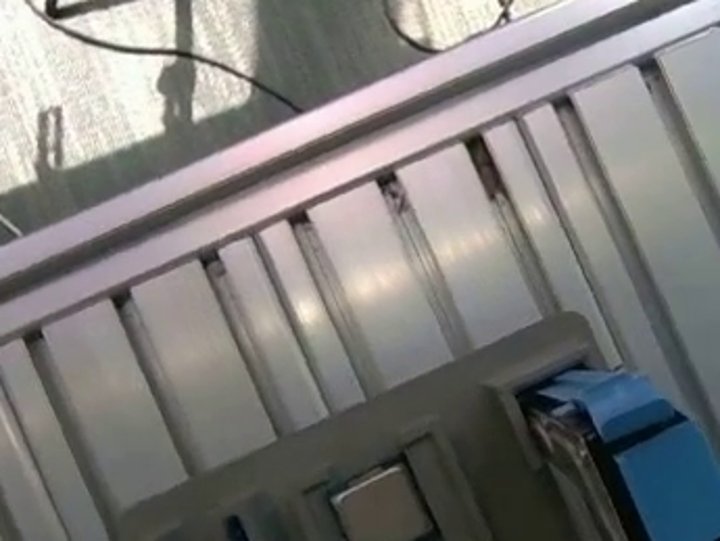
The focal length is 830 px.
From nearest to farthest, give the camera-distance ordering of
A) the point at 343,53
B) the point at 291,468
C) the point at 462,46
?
the point at 291,468
the point at 462,46
the point at 343,53

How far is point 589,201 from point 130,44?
105.5cm

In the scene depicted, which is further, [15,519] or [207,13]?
[207,13]

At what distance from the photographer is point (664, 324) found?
335mm

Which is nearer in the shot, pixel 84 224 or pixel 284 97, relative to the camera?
pixel 84 224

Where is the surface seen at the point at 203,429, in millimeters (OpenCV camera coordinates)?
(-64, 66, 346)

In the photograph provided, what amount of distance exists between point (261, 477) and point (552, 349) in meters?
0.126

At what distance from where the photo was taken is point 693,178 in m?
0.343

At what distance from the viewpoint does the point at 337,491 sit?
318mm

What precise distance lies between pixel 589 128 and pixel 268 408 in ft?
0.582

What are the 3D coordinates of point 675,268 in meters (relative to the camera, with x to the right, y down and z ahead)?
(0.132, -0.001, 0.335)

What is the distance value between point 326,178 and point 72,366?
0.428ft

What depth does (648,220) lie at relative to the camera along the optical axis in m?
0.338

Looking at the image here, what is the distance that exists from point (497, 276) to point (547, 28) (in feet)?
0.348

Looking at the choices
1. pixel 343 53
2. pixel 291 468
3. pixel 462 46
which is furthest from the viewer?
pixel 343 53

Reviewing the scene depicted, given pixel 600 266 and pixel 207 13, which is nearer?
pixel 600 266

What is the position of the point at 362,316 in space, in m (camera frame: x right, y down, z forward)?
(0.001, 0.019, 0.345)

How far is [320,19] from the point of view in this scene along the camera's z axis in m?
1.241

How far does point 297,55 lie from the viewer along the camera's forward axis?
1239mm

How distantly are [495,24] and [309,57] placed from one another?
0.897ft

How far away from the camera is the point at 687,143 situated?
1.130ft

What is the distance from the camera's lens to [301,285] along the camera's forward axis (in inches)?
13.73

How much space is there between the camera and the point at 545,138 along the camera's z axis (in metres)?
0.345
